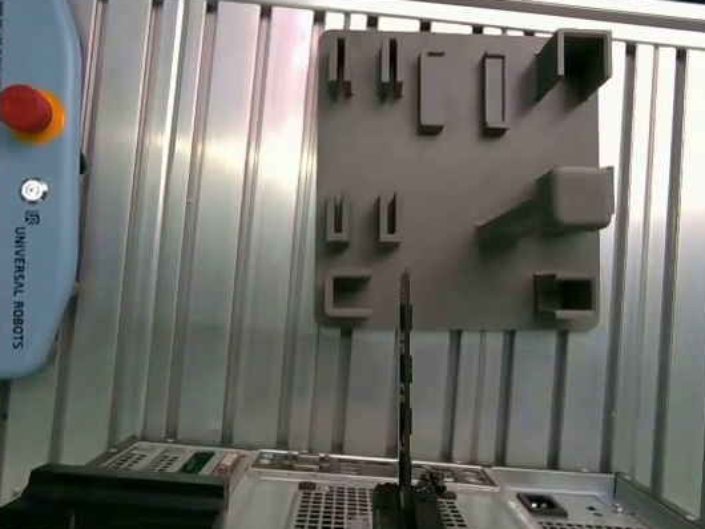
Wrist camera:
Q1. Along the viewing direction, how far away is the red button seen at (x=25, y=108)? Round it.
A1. In camera coordinates, the red button seen at (x=25, y=108) has a depth of 34 centimetres.

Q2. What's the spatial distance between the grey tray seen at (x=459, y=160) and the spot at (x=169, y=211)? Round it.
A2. The real-world distance between the grey tray seen at (x=459, y=160) and the spot at (x=169, y=211) is approximately 21 centimetres.

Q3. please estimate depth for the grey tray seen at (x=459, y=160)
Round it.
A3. The camera sees the grey tray seen at (x=459, y=160) at a depth of 38 centimetres.

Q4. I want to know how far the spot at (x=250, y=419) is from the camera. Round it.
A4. The distance from the camera to the spot at (x=250, y=419) is 37 centimetres.

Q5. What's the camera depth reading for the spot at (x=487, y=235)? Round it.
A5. The spot at (x=487, y=235) sits 36 centimetres from the camera.

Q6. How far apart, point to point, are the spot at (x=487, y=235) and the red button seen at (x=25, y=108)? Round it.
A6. Between the spot at (x=487, y=235) and the red button seen at (x=25, y=108), the distance is 31 centimetres.

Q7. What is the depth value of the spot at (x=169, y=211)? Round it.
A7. From the lens, the spot at (x=169, y=211) is about 38 centimetres away.

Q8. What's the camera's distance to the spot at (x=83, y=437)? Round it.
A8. The spot at (x=83, y=437) lies at roughly 37 centimetres from the camera.

